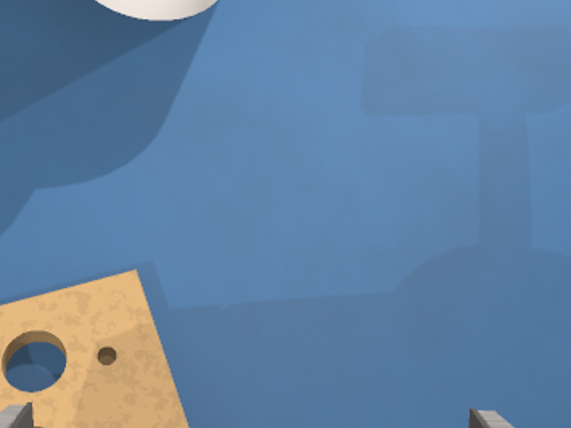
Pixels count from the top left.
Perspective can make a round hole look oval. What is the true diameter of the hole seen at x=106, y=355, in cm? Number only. 0.6
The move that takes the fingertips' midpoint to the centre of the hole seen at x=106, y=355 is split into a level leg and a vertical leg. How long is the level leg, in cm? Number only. 4.4
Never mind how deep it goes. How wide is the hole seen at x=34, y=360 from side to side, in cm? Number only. 1.7
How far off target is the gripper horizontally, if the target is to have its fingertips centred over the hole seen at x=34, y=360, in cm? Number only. 5.9
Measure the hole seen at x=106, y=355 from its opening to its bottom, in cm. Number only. 0.9
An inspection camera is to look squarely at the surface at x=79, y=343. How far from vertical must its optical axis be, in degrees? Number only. 0
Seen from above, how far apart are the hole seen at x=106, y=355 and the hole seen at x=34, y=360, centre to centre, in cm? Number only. 2.0
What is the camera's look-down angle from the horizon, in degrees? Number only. 56
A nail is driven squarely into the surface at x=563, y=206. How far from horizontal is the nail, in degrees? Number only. 90
